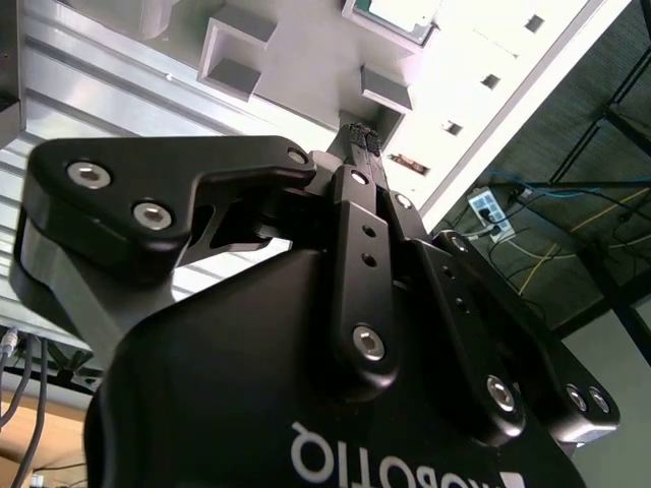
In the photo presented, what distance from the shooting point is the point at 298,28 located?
25.2 cm

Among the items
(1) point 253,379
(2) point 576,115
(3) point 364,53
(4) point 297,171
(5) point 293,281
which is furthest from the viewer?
(2) point 576,115

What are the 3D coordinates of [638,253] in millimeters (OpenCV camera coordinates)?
(1104, 39, 1396)

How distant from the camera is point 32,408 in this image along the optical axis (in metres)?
0.873

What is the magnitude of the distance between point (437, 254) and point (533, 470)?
54mm

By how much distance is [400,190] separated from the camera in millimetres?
336

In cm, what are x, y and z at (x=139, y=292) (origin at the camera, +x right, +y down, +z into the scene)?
(-3.5, 0.9, 7.6)

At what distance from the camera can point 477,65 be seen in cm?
26.8

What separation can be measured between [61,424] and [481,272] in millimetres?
1088

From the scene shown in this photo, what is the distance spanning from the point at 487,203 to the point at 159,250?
53.52 inches

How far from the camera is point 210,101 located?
29.3 cm

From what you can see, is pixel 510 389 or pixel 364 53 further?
pixel 364 53

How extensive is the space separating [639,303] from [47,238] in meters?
1.397

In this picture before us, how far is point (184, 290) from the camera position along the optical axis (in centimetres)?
43.5

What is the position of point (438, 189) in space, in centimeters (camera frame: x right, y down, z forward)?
(9.5, -4.4, 33.3)

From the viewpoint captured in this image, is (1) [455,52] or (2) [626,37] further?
(2) [626,37]

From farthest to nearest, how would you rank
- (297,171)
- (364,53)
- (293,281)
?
(364,53) > (297,171) > (293,281)

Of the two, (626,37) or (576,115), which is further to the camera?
(576,115)

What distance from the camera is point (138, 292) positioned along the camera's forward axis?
7.6cm

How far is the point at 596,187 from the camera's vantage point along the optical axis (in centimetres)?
99.8

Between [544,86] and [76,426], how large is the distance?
1.090 metres

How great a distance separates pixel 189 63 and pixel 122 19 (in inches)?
1.81

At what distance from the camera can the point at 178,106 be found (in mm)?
297
